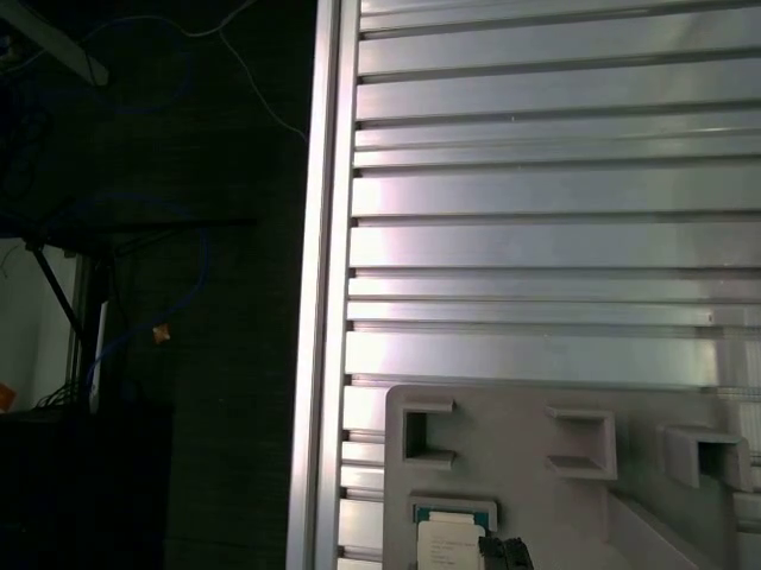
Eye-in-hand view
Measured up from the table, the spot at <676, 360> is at zero inches.
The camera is thirteen inches above the table.
